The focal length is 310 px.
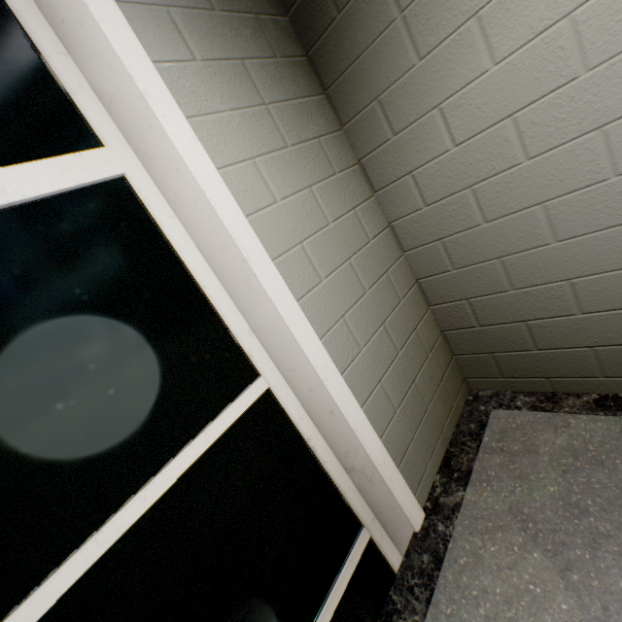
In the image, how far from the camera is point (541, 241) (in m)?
1.23

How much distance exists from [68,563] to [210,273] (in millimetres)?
842

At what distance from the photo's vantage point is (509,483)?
1.27 metres

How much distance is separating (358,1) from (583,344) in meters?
1.65

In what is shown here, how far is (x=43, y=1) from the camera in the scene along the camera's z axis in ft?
2.85

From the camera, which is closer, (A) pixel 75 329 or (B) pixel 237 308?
(A) pixel 75 329

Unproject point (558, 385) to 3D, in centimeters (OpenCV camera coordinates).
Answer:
(119, 36, 150)

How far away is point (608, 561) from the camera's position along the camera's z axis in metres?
0.93

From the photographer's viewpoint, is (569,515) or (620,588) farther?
(569,515)

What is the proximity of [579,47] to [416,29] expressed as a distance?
1.68 feet

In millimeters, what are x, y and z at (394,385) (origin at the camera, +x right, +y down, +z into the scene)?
(371, 332, 1388)

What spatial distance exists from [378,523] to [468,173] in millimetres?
1557

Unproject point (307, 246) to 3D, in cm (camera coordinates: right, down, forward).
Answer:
(-1, -25, 119)

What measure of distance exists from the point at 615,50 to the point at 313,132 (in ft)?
3.15

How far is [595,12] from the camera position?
2.85 ft

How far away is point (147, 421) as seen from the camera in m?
0.91

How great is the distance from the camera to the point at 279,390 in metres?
1.19

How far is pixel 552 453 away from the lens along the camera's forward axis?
1286 mm

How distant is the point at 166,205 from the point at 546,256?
144 centimetres

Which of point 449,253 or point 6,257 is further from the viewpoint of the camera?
point 449,253

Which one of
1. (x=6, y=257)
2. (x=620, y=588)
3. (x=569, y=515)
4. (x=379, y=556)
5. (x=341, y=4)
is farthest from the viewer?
(x=379, y=556)

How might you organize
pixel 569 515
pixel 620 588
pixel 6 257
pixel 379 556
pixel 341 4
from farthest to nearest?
1. pixel 379 556
2. pixel 341 4
3. pixel 569 515
4. pixel 620 588
5. pixel 6 257

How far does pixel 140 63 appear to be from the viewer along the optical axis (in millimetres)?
865
